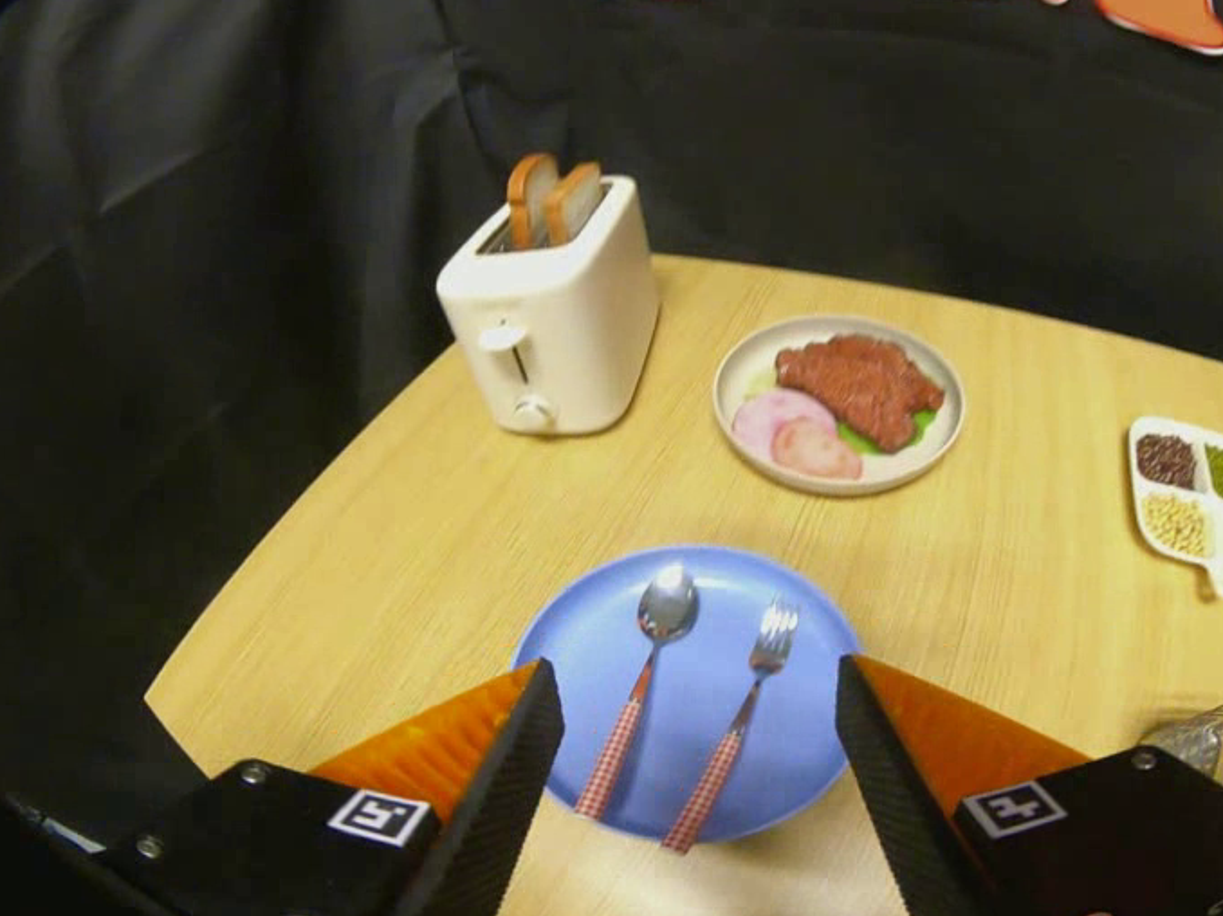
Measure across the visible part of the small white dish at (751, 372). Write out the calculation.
Real size: about 20.7 cm
Edge pixels: (715, 405), (962, 405)
Size in the image = 962 - 715 = 247 px
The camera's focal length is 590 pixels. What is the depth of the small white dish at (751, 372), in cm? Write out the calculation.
Depth = focal length * real size / size in the image = 590 * 20.7 / 247 = 49.4 cm
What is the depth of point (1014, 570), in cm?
34.1
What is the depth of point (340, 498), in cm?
45.2
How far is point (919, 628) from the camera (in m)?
0.323
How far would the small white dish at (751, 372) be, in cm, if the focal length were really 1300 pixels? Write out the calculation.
Depth = focal length * real size / size in the image = 1300 * 20.7 / 247 = 108.9 cm
